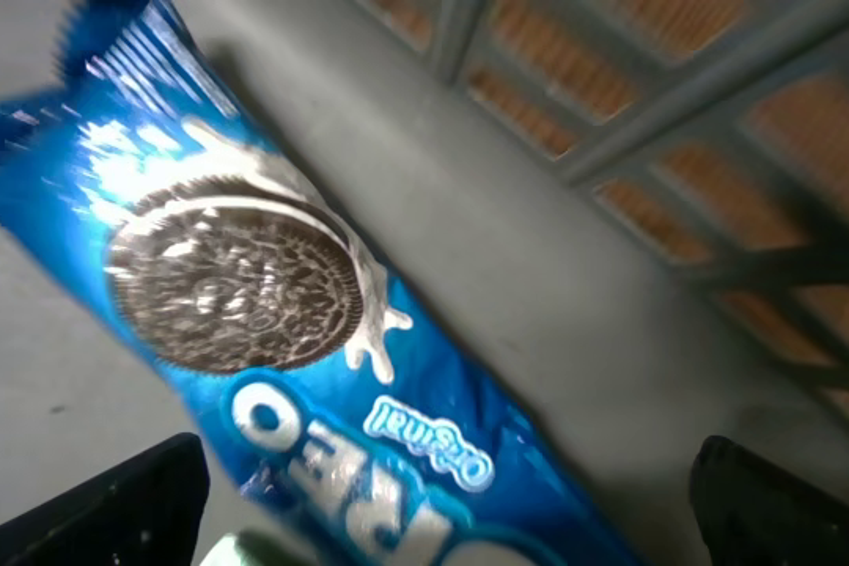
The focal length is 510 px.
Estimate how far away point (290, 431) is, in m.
0.100
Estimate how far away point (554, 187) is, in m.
0.123
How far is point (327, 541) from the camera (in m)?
0.104
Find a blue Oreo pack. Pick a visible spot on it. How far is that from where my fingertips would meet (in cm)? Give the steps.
Where the fingertips would meet: at (441, 464), depth ≈ 9.5 cm
Blue Oreo pack: at (367, 431), depth ≈ 10.2 cm
Forward = object depth - fingertip depth = 10.2 - 9.5 = 0.7 cm
Right of the fingertips ≈ -1.5 cm
Down from the fingertips ≈ -0.4 cm
Total distance = sqrt(forward^2 + right^2 + down^2) = sqrt(0.7^2 + (-1.5)^2 + (-0.4)^2) = 1.7 cm
